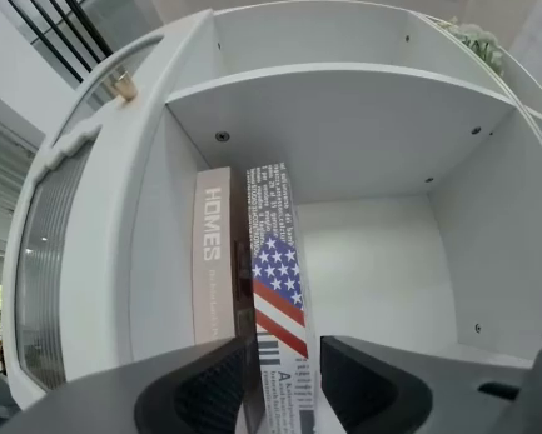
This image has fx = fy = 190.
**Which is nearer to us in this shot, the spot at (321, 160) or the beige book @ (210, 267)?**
the beige book @ (210, 267)

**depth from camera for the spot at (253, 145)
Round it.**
21 cm

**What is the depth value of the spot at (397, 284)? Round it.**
27 cm

